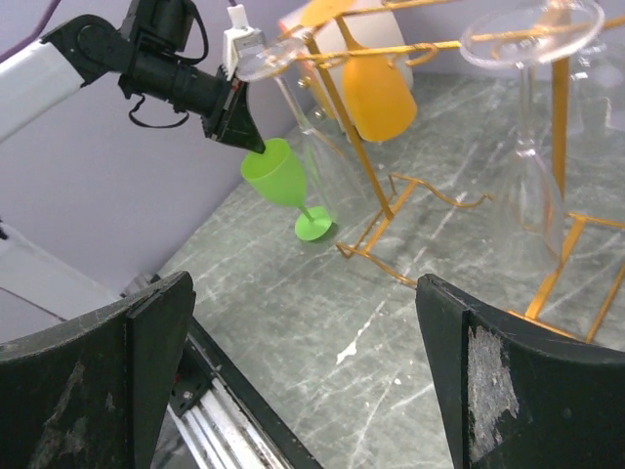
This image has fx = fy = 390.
Question: Need the closer of the surface at [56, 285] and the surface at [425, 127] to the camera.
Answer: surface at [56, 285]

Question: the depth at the surface at [15, 77] (mm)?
Answer: 385

Question: Camera distance of the surface at [395, 235] (mm)?
Answer: 614

Question: Who's farther from the camera here, the surface at [39, 135] or the surface at [384, 273]?
Answer: surface at [39, 135]

Question: What's the distance from my viewpoint to the surface at [89, 137] (mm)?
Answer: 720

Question: Please compute the straight-line distance between the surface at [39, 135] and the surface at [395, 235]. [mm]
Answer: 643

